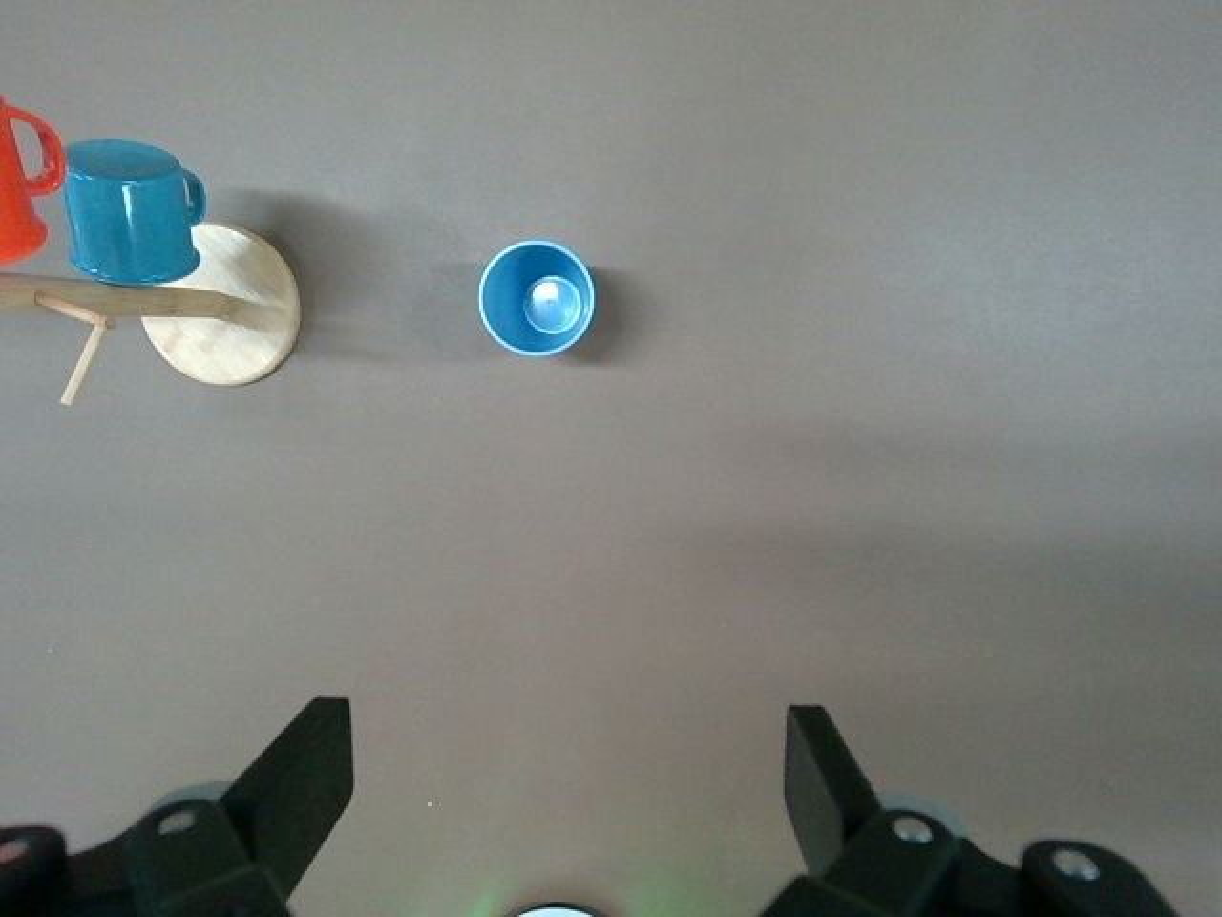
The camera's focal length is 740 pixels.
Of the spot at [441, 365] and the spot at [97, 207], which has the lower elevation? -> spot at [441, 365]
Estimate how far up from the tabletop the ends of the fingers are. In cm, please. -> 47.1
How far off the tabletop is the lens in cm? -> 62.1
